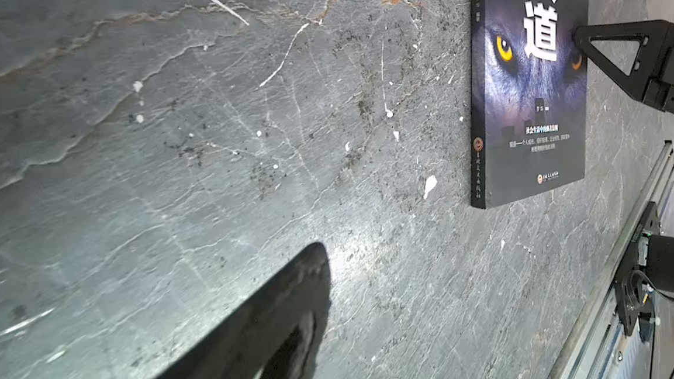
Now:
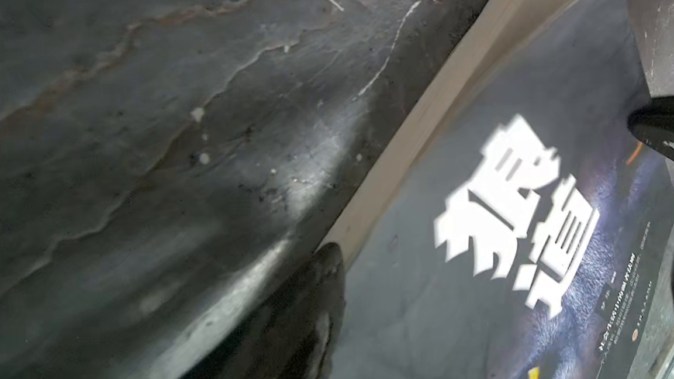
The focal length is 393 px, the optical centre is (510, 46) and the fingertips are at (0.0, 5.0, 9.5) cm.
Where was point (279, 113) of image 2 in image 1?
[197, 93]
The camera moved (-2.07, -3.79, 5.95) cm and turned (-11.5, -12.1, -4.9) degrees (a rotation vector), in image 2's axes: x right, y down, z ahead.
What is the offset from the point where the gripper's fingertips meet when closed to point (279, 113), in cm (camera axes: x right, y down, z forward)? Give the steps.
In image 1: (197, 93)
Lens distortion: small
With the camera's turn undone = (197, 93) rotated by (11.5, 12.1, 4.9) degrees = (315, -8)
Disparity in y = -8 − 113 = -121 px
Pixels from centre = -8 − 46 = -54 px
Depth = (focal length × move down − pixels from centre × move ahead) ÷ disparity = (393 × (-3.79) − (-54) × 5.95) ÷ (-121) = (-1489.47 − (-321.3)) ÷ (-121) = -1168.17 ÷ (-121) = 9.7 cm
Right of the camera = (x − centre x) × depth ÷ focal length = (279 − 510) × 9.7 ÷ 393 = -5.7 cm
Down from the camera = (y − centre y) × depth ÷ focal length = (113 − 46) × 9.7 ÷ 393 = 1.7 cm
Offset = (right, down, depth) − fingertips = (-5.7, 1.7, 9.7) − (0.0, 5.0, 9.5) = (-5.7, -3.3, 0.2) cm
Between the fingers? no
